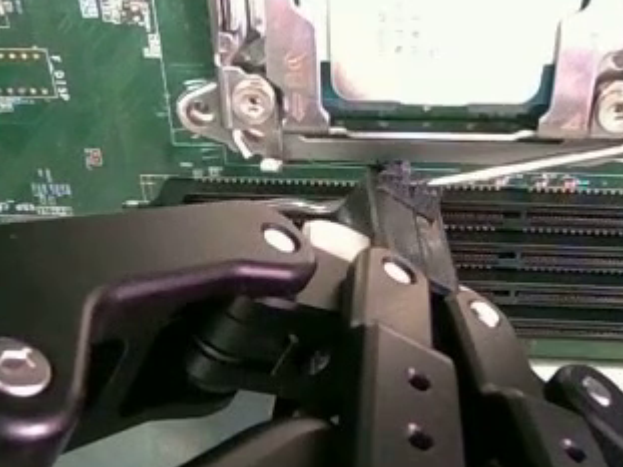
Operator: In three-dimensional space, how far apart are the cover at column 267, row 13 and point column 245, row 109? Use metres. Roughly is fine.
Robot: 0.02 metres
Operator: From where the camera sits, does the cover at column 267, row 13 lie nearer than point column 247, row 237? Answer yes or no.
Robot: no
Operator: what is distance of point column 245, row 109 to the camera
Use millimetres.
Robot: 156 millimetres
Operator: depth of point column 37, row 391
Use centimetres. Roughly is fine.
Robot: 7 centimetres
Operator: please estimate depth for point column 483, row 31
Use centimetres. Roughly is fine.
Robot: 14 centimetres
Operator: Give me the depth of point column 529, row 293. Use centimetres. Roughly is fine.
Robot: 18 centimetres
